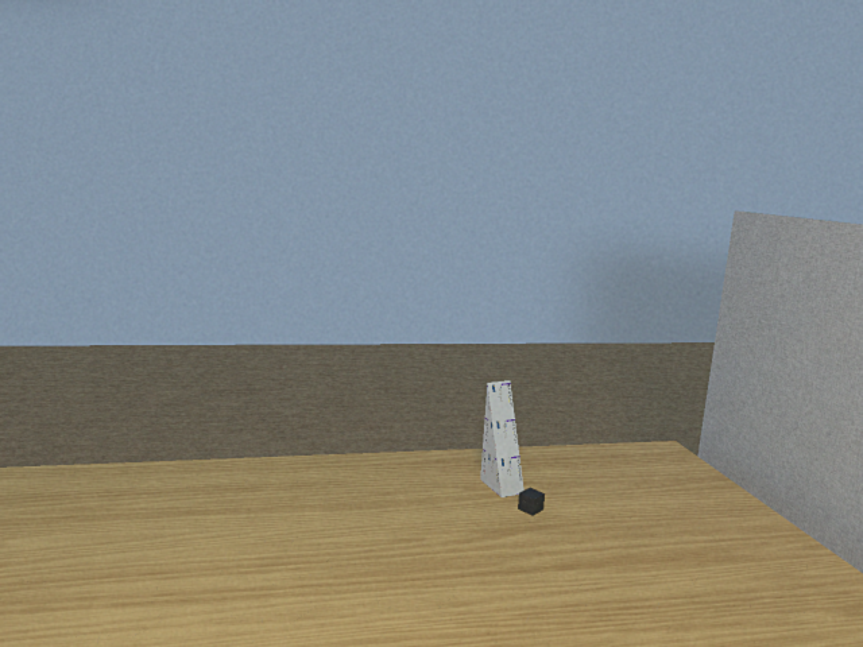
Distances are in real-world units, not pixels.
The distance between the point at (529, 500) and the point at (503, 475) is 0.08m.
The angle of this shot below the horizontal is 13°.
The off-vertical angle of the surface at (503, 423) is 22°.
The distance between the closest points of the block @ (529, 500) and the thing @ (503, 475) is 0.03m.
